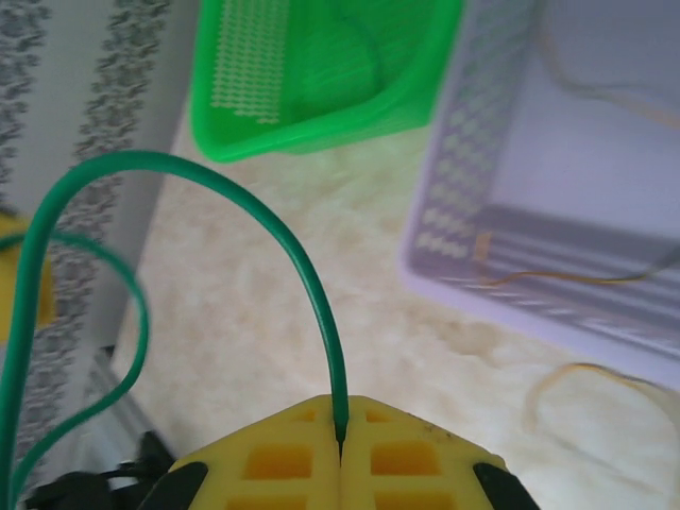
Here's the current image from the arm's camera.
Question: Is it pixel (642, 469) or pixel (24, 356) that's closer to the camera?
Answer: Pixel (24, 356)

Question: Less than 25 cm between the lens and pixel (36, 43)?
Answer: No

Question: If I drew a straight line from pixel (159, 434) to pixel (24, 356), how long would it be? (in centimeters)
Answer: Roughly 51.1 cm

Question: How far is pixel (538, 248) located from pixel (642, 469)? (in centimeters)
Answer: Roughly 13.1 cm

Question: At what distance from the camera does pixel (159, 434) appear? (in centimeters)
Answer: Roughly 53.1 cm

